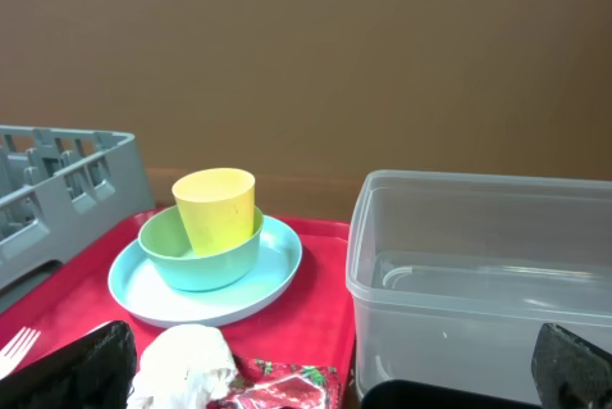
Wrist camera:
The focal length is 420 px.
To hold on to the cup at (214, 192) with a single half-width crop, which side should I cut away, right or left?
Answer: Right
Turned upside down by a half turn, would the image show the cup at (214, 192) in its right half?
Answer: Yes
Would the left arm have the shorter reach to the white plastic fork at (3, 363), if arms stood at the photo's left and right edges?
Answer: Yes
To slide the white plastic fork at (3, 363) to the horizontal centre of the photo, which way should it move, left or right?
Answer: Right
